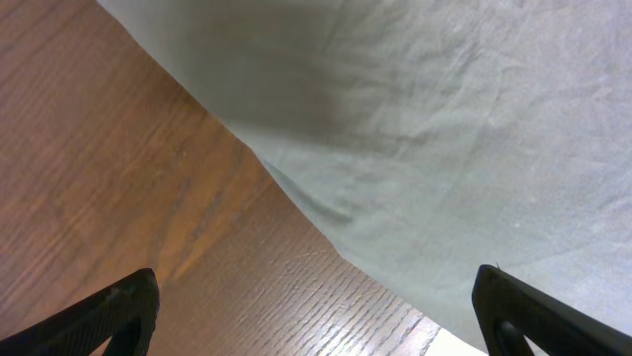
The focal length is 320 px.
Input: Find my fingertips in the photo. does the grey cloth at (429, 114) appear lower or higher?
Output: higher
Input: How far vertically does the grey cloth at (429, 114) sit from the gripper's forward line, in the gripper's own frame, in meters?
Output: up: 0.027 m
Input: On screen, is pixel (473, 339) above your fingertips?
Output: no
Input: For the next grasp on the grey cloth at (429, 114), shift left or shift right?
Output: right
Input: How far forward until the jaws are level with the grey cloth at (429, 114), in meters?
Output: 0.112 m
